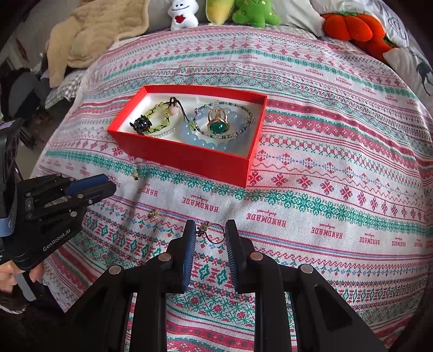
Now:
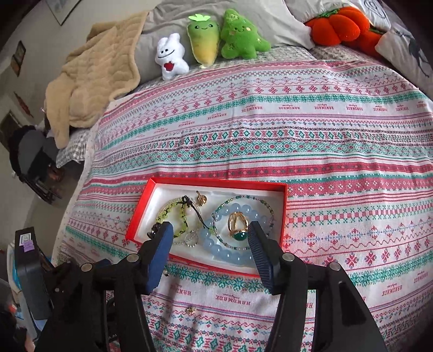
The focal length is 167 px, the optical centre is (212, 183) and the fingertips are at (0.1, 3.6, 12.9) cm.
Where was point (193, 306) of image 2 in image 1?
[157, 210]
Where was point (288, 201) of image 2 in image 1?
[266, 124]
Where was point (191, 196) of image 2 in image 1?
[179, 99]
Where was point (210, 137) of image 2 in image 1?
[205, 69]
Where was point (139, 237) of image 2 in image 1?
[120, 132]
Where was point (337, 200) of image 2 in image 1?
[313, 136]
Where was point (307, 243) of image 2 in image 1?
[281, 161]
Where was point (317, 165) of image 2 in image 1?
[298, 105]
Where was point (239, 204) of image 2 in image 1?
[221, 107]
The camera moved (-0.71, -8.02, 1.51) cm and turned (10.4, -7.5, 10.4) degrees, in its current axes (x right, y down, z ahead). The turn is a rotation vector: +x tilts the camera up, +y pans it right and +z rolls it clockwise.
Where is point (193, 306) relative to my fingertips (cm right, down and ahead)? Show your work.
In image 1: (157, 210)
Lens distortion: too large to triangulate
Estimated depth ≈ 16.4 cm
Right of the camera ≈ -2.3 cm
Down from the camera ≈ 15.2 cm
From the fingertips = (right, down, depth) - fingertips = (-2.3, 15.2, 16.4) - (0.1, 3.6, 12.9) = (-2.4, 11.6, 3.5) cm
Would closing now pinch that exact spot? no
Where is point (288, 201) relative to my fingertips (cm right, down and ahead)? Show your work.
In image 1: (266, 124)
Lens distortion: too large to triangulate
Estimated depth ≈ 19.8 cm
Right of the camera ≈ 9.8 cm
Down from the camera ≈ 2.3 cm
From the fingertips = (right, down, depth) - fingertips = (9.8, 2.3, 19.8) - (0.1, 3.6, 12.9) = (9.7, -1.3, 6.9) cm
Would closing now pinch that exact spot? no
